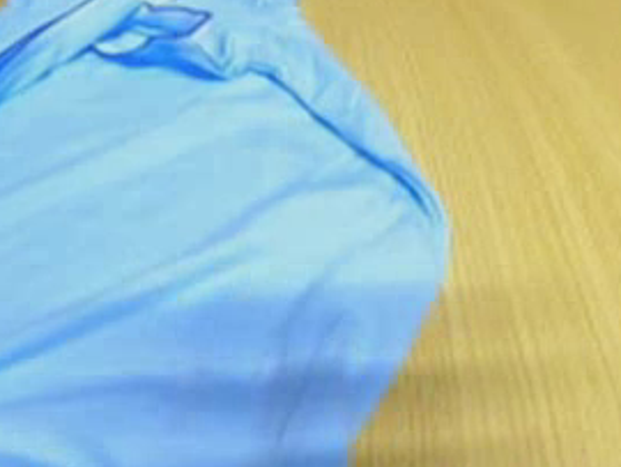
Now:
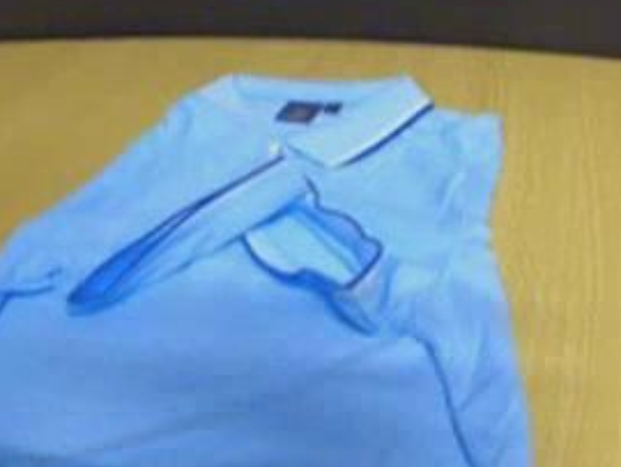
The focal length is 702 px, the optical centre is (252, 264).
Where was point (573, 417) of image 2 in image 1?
[412, 103]
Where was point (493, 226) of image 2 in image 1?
[300, 16]
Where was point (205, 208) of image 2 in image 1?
[53, 28]
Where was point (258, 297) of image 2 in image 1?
[114, 78]
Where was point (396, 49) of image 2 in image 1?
out of view
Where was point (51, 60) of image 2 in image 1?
out of view
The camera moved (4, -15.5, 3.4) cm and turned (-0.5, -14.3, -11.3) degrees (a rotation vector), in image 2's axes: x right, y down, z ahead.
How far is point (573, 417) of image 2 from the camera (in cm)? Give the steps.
Match in image 1: (412, 103)
Lens distortion: too large to triangulate
Estimated depth ~ 29.1 cm
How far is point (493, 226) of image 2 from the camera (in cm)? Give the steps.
Match in image 1: (300, 16)
Lens distortion: too large to triangulate
Estimated depth ~ 40.0 cm
